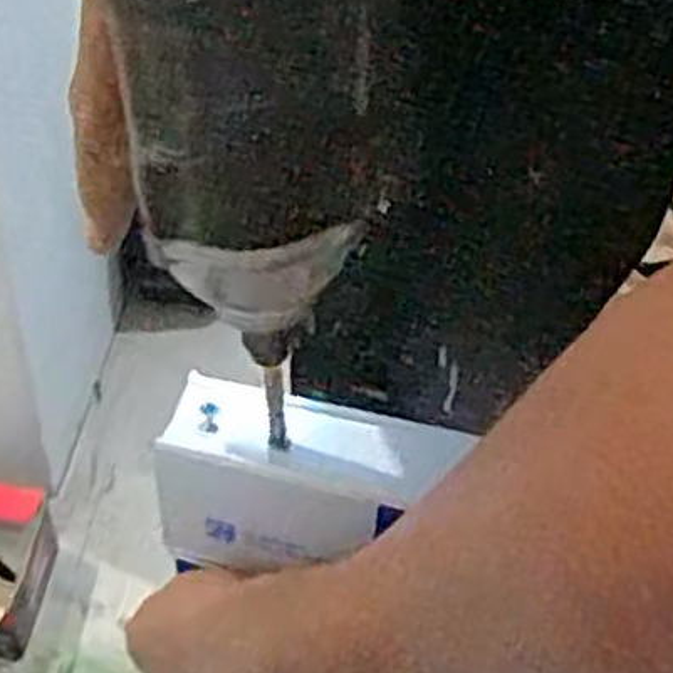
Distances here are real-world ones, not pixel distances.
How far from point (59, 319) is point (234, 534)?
667 mm

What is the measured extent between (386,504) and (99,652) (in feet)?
2.226

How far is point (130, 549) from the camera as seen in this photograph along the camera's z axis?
1044mm

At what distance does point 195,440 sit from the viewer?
375mm

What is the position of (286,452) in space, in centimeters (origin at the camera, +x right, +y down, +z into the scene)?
(-1.7, 3.8, 37.4)

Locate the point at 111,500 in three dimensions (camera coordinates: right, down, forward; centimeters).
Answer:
(-22.0, 15.9, 108.1)

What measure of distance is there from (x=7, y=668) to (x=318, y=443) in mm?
678

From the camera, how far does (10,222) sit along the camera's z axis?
34.64 inches

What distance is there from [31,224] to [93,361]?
278mm

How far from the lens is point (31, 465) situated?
40.48 inches

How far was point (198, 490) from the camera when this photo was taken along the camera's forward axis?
1.261 ft

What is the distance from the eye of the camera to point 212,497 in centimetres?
38.4

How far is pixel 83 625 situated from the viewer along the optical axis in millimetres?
989

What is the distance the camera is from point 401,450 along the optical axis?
370 millimetres

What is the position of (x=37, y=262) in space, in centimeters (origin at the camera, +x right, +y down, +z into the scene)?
(-26.0, -6.5, 94.0)

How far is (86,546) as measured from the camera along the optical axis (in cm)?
104.6
